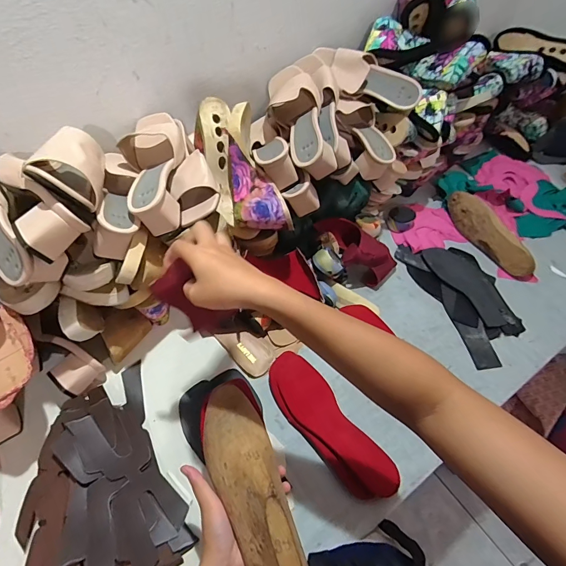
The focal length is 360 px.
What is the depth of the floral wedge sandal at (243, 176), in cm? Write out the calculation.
Opposite edges: (211, 96), (261, 230)
Actual size ~ 24.9 cm
Size in the image = sqrt((261 - 211)**2 + (230 - 96)**2) = 143 px
Distance from the camera = focal length * actual size / size in the image = 360 * 24.9 / 143 = 62.7 cm
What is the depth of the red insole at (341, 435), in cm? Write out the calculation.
Opposite edges: (275, 360), (389, 497)
Actual size ~ 28.2 cm
Size in the image = sqrt((389 - 275)**2 + (497 - 360)**2) = 178 px
Distance from the camera = focal length * actual size / size in the image = 360 * 28.2 / 178 = 57.0 cm
